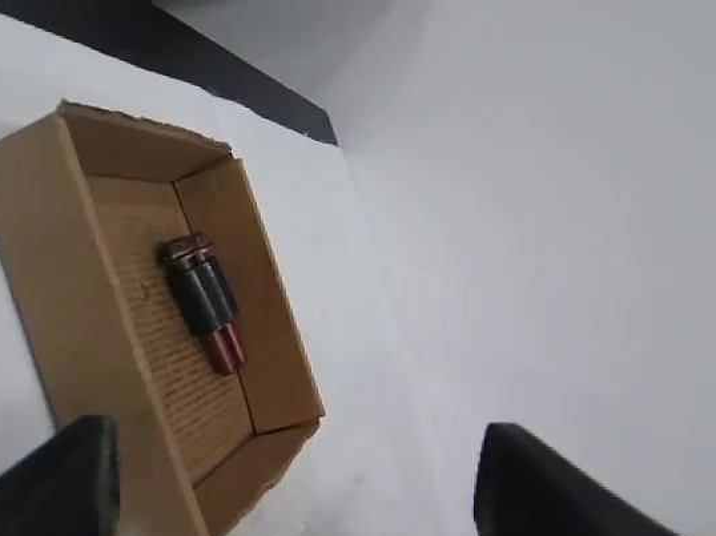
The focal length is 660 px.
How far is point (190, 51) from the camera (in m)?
0.458
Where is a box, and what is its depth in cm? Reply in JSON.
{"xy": [15, 230], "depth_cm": 21.6}
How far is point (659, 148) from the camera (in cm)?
70.9
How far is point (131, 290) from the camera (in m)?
0.295
